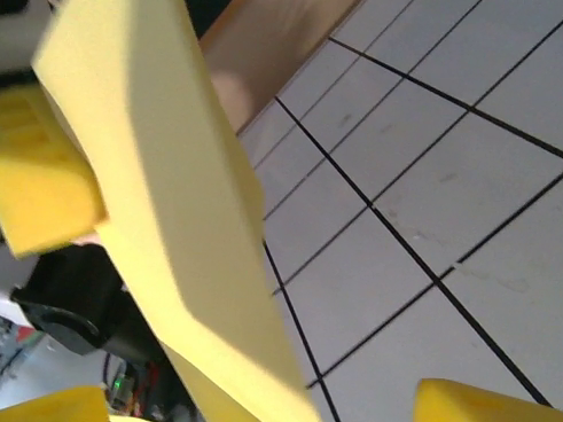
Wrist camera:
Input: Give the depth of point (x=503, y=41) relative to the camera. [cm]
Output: 36.4 cm
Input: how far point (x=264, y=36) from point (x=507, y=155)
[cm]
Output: 43.8 cm
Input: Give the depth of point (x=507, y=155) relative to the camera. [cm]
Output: 30.0 cm
